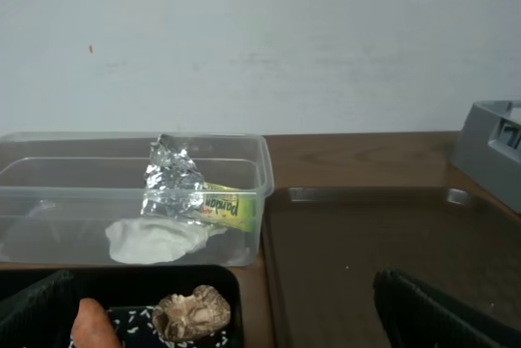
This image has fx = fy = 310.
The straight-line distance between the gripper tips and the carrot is 18.8 centimeters.
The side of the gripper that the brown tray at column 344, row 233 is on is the right.
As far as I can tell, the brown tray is 36.9 centimeters from the camera.
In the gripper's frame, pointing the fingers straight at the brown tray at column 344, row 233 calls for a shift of 13.8 centimeters right and 15.2 centimeters down.
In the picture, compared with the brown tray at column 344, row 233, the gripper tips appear lower.
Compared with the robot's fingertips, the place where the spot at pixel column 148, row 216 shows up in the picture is higher.
